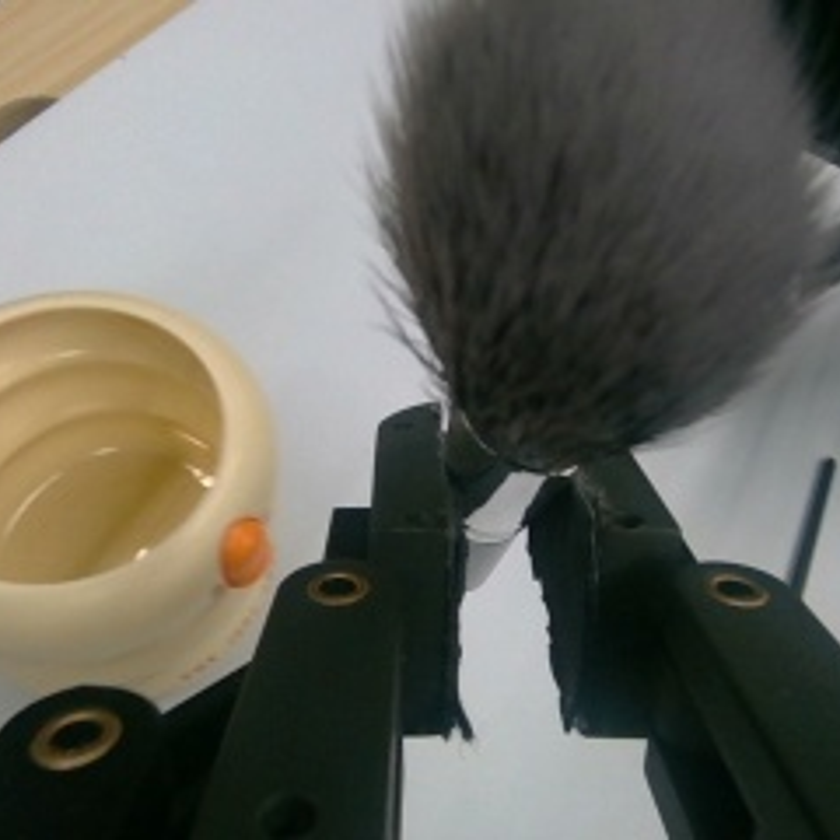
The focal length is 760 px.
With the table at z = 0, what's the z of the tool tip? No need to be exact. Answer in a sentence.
I'd estimate 7 in.
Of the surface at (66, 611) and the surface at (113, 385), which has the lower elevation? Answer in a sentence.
It's the surface at (113, 385).
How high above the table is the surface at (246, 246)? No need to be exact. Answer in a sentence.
Its height is 0 in.
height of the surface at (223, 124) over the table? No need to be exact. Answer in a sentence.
Its height is 0 in.
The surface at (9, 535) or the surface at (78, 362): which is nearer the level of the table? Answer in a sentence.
The surface at (9, 535) is lower.
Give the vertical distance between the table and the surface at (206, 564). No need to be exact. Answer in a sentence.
It's 4 in up.
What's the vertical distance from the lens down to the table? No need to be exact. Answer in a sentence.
The camera is at 11 in.
